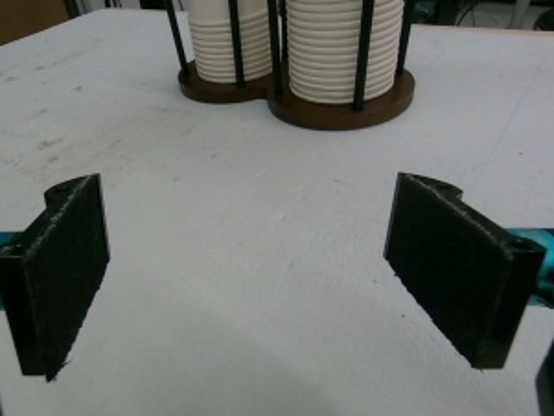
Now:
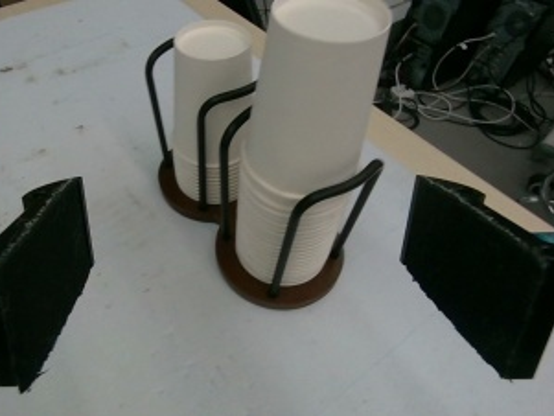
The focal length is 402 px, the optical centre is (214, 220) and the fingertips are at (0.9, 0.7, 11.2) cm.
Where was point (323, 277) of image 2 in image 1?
[399, 87]
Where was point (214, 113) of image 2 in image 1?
out of view
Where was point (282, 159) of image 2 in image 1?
out of view
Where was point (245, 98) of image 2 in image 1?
out of view
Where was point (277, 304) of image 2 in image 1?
[366, 121]
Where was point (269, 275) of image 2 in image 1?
[349, 90]
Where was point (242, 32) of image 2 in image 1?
out of view
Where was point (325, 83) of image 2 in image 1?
out of view
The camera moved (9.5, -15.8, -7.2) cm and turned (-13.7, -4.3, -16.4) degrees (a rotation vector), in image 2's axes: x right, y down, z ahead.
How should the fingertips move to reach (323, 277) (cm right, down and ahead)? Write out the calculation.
In image 1: (399, 87)
Lens distortion: small
Corrected for the turn = (399, 87) rotated by (13.7, 4.3, 16.4) degrees = (508, 36)
Disparity in y = 36 - 277 = -241 px
Pixels from centre = 36 - 220 = -184 px
Depth = (focal length * move down - pixels from centre * move ahead) / disparity = (402 * (-15.8) - (-184) * (-7.2)) / (-241) = (-6351.6 - 1324.8) / (-241) = -7676.4 / (-241) = 31.9 cm
Right of the camera = (x - centre x) * depth / focal length = (323 - 214) * 31.9 / 402 = 8.6 cm
Down from the camera = (y - centre y) * depth / focal length = (277 - 220) * 31.9 / 402 = 4.5 cm
From the fingertips = (right, down, depth) - fingertips = (8.6, 4.5, 31.9) - (0.9, 0.7, 11.2) = (7.7, 3.8, 20.7) cm
Between the fingers? no
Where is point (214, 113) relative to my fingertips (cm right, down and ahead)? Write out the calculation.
In image 1: out of view, so can't triangulate
Depth ~ 28.8 cm
Right of the camera = (x - centre x) * depth / focal length = (214 - 214) * 28.8 / 402 = 0.0 cm
Down from the camera = (y - centre y) * depth / focal length = (113 - 220) * 28.8 / 402 = -7.7 cm
From the fingertips = (right, down, depth) - fingertips = (0.0, -7.7, 28.8) - (0.9, 0.7, 11.2) = (-0.9, -8.4, 17.6) cm
Between the fingers? no
